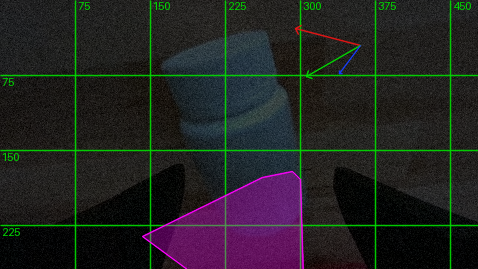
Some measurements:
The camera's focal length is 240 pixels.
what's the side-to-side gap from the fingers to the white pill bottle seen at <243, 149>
left by 0.009 m
